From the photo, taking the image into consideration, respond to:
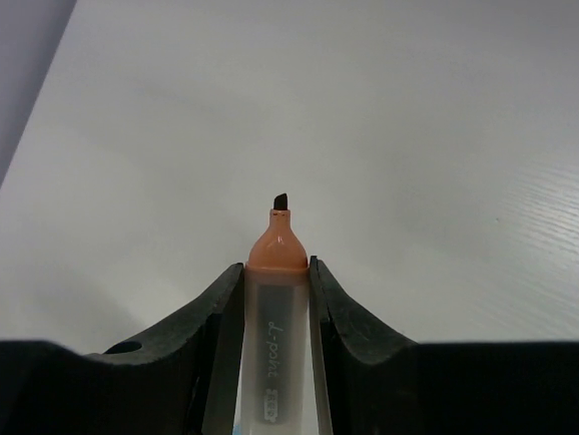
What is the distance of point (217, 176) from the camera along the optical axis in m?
0.359

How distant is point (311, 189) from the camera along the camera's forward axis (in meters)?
0.315

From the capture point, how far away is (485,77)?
266 mm

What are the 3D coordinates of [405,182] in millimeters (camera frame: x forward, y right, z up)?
(281, 82, 25)

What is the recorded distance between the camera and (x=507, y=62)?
262 millimetres

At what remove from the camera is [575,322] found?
0.736 feet

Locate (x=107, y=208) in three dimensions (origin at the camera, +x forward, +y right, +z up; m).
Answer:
(0.419, -0.193, 0.009)

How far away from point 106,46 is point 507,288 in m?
0.478

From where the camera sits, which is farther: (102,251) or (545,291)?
(102,251)

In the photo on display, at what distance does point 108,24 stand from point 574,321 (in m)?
0.532

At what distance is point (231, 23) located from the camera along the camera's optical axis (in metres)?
0.379

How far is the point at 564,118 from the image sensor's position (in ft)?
0.793

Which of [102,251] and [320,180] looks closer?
[320,180]

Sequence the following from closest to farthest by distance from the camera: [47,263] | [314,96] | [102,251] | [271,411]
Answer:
1. [271,411]
2. [314,96]
3. [102,251]
4. [47,263]

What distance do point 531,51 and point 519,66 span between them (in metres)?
0.012

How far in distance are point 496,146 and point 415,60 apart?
0.088m

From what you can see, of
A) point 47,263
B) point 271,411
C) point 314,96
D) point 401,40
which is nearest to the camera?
point 271,411

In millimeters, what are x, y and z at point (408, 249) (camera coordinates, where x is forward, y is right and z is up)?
(273, 82, -22)

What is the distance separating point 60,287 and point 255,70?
0.317 m

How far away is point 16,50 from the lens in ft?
1.596

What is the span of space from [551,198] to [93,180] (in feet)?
1.400

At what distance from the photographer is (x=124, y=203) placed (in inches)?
16.09

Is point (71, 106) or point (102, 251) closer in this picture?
point (102, 251)
